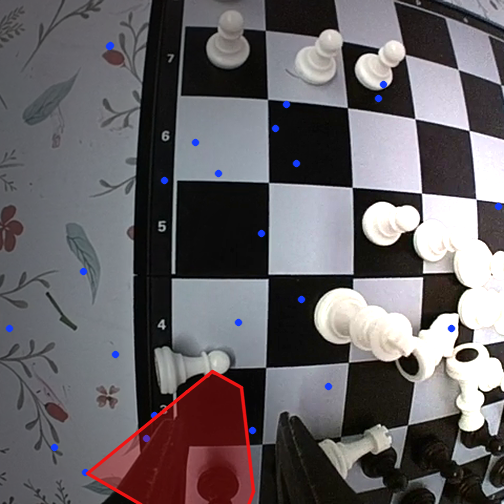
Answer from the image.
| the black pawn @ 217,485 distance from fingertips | 4.0 cm |
